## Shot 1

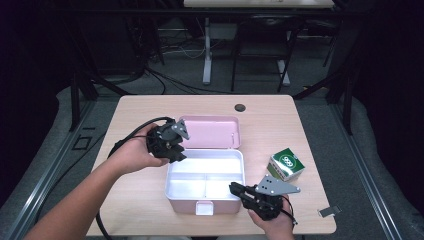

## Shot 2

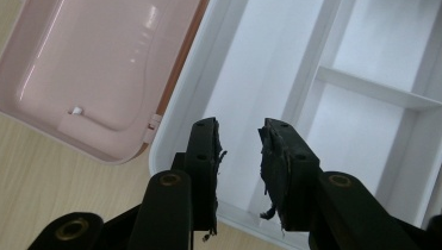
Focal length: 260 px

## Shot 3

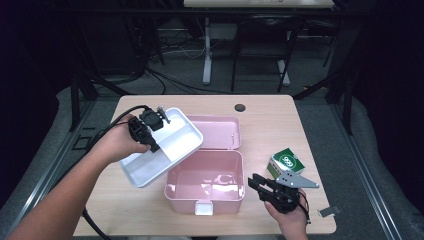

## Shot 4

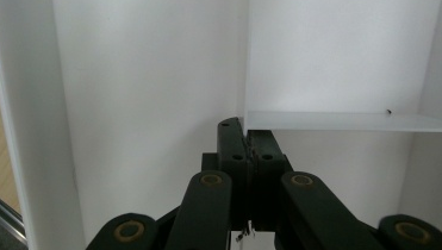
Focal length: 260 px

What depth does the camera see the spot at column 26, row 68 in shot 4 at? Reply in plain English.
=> That's 11.3 centimeters.
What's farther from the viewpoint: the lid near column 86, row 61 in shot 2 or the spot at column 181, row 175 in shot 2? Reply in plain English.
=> Probably the lid near column 86, row 61 in shot 2.
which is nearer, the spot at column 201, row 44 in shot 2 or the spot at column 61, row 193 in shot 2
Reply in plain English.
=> The spot at column 201, row 44 in shot 2, it seems.
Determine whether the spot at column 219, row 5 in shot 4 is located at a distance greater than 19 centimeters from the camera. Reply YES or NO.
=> NO
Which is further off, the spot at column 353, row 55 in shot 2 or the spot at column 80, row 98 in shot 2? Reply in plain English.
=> The spot at column 80, row 98 in shot 2 is further away.
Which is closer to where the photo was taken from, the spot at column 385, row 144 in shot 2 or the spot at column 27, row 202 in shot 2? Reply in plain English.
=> It's the spot at column 385, row 144 in shot 2.
